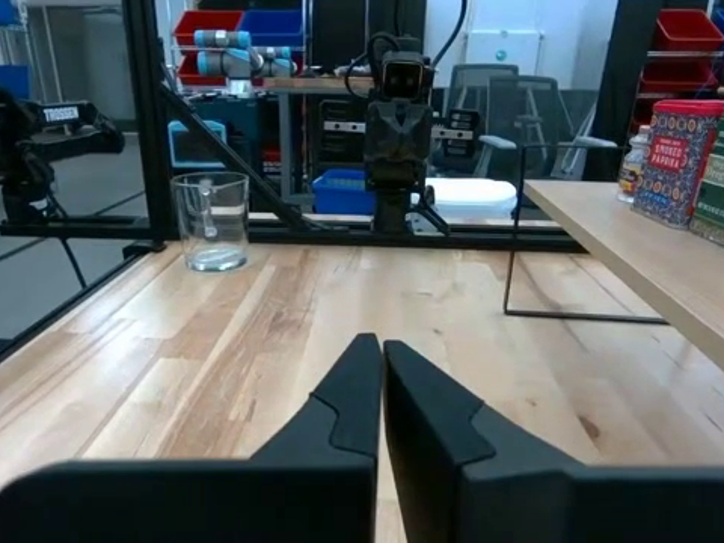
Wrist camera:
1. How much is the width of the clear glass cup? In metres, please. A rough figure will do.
The clear glass cup is roughly 0.09 m across.
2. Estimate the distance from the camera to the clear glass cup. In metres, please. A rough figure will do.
The estimated depth of the clear glass cup from the camera is 0.63 m.
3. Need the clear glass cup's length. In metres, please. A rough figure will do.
The actual length of the clear glass cup is close to 0.14 m.
